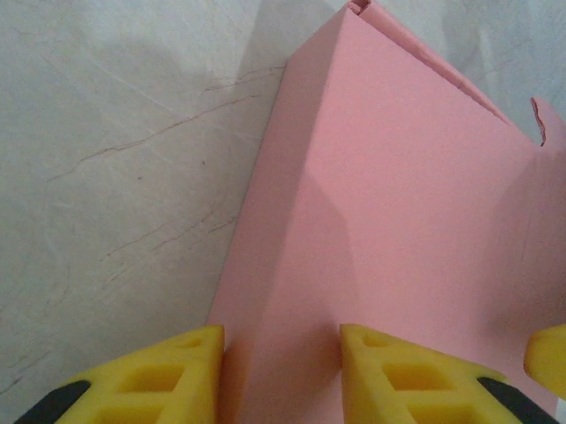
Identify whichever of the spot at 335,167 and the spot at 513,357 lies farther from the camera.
The spot at 513,357
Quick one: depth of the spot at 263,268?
91 millimetres
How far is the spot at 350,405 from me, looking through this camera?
75 millimetres
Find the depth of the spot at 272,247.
90 millimetres
